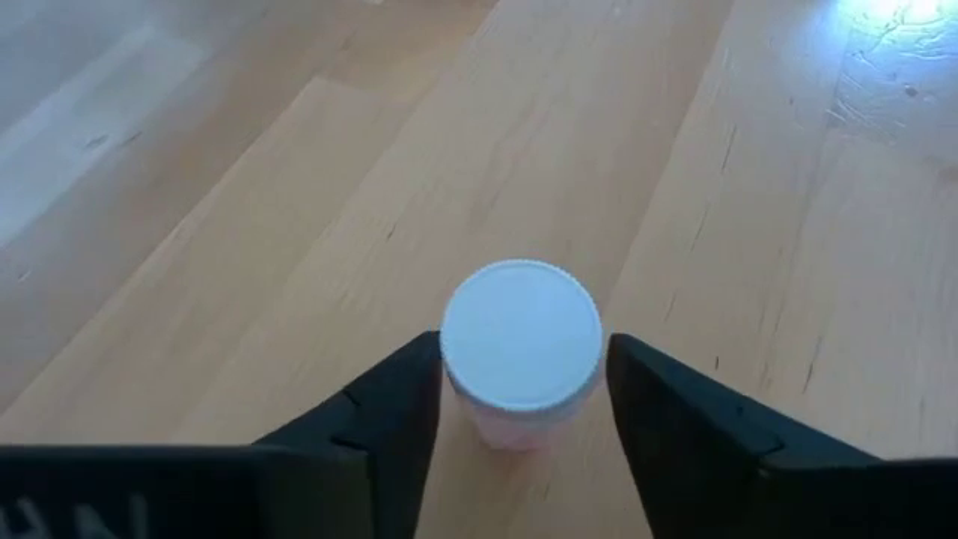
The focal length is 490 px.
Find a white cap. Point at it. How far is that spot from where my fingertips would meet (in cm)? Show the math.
Where the fingertips would meet: pixel (528, 358), depth: about 11.0 cm
White cap: pixel (520, 336), depth: about 7.9 cm
Ahead = object depth - fingertip depth = 7.9 - 11.0 = -3.1 cm
Right of the fingertips: about -0.4 cm
Down from the fingertips: about -0.9 cm
Distance = sqrt(ahead^2 + right^2 + down^2) = sqrt((-3.1)^2 + (-0.4)^2 + (-0.9)^2) = 3.3 cm
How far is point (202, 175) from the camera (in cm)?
17.4
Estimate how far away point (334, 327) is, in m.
0.145
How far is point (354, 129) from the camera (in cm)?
18.1
